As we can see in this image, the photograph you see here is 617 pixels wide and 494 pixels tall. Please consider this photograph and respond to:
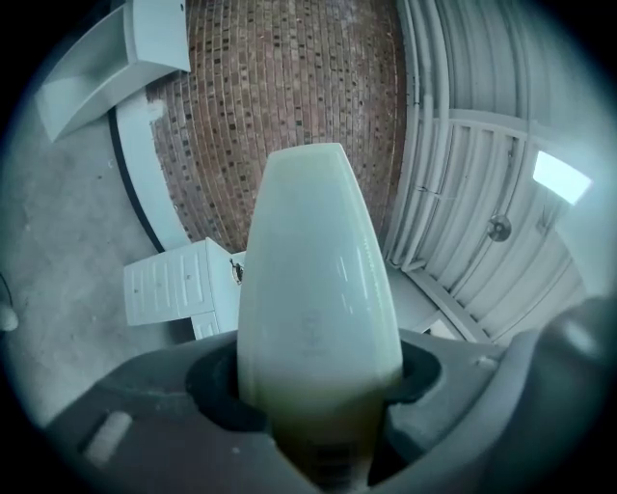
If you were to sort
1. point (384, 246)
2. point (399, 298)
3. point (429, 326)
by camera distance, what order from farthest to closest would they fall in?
1. point (384, 246)
2. point (399, 298)
3. point (429, 326)

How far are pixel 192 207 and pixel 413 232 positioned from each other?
6.789ft

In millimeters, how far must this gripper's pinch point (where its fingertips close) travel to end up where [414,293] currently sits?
1960

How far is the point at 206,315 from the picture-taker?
0.575 meters

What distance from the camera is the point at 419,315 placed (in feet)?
4.247

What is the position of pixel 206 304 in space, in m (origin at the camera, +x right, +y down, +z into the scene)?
(-0.506, 0.269, 0.591)

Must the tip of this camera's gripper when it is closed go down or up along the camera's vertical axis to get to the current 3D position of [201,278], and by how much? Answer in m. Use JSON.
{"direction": "down", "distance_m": 0.094}

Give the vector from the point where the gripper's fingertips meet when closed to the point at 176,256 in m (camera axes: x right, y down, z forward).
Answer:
(-0.748, -0.014, 0.523)

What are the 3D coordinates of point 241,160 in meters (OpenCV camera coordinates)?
(-0.484, -0.616, 0.863)

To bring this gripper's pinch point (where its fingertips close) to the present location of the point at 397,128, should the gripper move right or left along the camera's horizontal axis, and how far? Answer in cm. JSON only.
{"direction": "right", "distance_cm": 79.9}

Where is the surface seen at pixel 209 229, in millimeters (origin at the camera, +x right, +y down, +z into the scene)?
(-838, -165, 1053)

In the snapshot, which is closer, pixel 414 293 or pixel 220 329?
pixel 220 329

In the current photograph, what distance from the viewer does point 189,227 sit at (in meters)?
0.978

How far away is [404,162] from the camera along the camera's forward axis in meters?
1.202

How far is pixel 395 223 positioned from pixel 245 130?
171.5cm

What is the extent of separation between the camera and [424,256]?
1.625 metres

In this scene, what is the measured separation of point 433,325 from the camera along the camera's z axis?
1.281 m

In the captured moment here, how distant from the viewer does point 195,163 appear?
0.754 m

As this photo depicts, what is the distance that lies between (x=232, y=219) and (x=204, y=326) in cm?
81.5

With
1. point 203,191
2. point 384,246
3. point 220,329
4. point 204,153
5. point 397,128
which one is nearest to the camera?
point 220,329

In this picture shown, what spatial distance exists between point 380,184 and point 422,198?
1.458 ft

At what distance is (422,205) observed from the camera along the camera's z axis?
119.6 centimetres

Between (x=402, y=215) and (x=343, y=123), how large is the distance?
111.1cm

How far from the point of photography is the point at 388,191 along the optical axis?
138.6 cm

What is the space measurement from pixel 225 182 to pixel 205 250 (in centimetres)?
54.6

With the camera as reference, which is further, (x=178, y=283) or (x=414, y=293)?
(x=414, y=293)

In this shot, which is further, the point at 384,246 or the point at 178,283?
the point at 384,246
